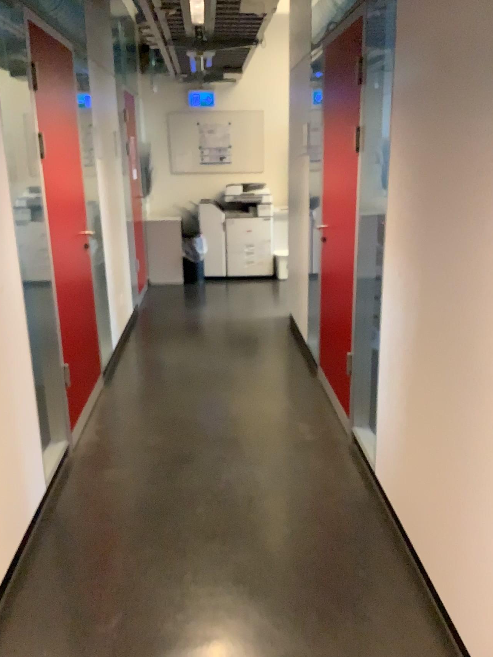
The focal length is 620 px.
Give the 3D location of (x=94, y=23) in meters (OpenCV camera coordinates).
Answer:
(-1.10, -2.19, 4.44)

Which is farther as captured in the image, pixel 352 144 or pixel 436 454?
pixel 352 144

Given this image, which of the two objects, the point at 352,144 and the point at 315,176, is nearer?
the point at 352,144

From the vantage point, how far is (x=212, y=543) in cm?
249

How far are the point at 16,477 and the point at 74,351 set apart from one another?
1.26 metres

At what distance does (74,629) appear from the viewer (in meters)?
2.05

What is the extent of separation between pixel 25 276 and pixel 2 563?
1.22m

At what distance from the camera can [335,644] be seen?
198 cm

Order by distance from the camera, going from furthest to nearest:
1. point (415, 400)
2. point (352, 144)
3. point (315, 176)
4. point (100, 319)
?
1. point (315, 176)
2. point (100, 319)
3. point (352, 144)
4. point (415, 400)

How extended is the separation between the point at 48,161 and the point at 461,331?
2.18 meters

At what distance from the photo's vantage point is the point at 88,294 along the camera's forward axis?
3783 millimetres

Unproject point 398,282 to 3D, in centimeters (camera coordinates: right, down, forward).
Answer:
(59, -18, 241)

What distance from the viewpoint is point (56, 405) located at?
297 centimetres

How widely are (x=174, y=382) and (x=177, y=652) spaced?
2.38 m

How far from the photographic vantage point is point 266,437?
3424mm

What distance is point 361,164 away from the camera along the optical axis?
307cm

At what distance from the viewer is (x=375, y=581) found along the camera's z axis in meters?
2.26

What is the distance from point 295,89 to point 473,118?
3.33 metres

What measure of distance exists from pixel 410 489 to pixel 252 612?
74 cm

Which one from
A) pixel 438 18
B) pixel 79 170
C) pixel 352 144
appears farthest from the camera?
pixel 79 170

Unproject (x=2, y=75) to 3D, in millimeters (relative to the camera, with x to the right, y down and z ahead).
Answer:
(-984, -1019, 2487)

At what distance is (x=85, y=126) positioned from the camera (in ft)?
12.9

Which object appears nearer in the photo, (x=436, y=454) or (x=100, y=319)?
(x=436, y=454)
